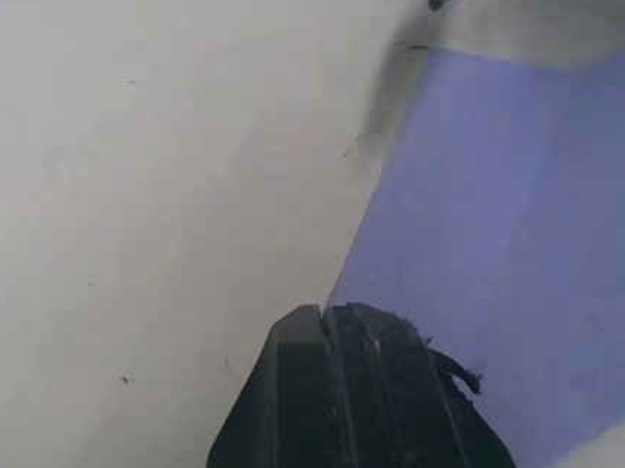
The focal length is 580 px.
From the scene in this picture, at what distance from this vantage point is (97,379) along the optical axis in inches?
3.82

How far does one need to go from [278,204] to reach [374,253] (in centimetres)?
2.4

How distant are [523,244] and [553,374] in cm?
2.8

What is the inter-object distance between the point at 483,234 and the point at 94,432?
0.261 feet

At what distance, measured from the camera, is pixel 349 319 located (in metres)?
0.08

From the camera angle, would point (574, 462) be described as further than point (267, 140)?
No

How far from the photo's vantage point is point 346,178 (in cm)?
12.6

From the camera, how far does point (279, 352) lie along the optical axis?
0.229 feet

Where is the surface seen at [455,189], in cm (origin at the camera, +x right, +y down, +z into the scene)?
(2.9, -0.9, 12.1)

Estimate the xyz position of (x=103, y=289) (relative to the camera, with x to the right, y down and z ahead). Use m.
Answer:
(-0.040, 0.011, 0.108)

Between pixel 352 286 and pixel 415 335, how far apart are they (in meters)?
0.03

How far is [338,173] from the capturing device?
0.13 meters

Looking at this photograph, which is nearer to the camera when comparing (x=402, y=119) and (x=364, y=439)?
(x=364, y=439)

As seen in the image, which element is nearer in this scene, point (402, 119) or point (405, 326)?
point (405, 326)

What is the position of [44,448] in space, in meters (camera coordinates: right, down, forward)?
(-0.044, 0.035, 0.090)

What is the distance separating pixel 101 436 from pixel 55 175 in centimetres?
6.3

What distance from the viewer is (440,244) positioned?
0.11 metres

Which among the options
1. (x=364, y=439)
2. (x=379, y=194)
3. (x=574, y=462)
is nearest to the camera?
(x=364, y=439)

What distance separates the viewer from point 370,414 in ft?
0.20

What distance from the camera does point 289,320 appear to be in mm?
81

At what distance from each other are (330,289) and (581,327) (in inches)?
1.74

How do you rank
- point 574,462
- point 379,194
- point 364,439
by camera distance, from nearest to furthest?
point 364,439 → point 574,462 → point 379,194

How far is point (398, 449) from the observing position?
0.191 feet
